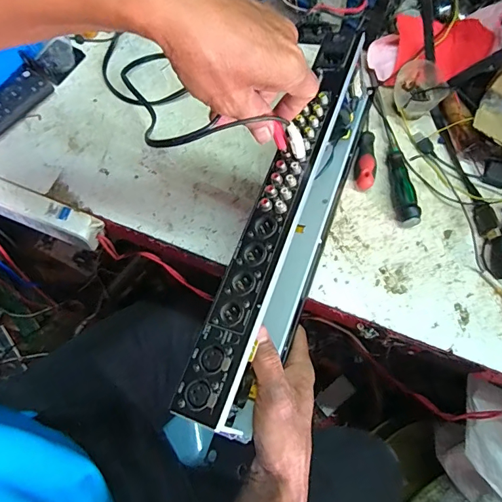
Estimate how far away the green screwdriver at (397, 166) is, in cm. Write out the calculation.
Edge pixels: (374, 92), (413, 226)
Physical size across the line of sight ≈ 17.0 cm
Apparent size = √((413 - 374)² + (226 - 92)²) = 140 px
Focal length ≈ 410 px
Depth = focal length × physical size / apparent size = 410 × 17.0 / 140 = 49.8 cm
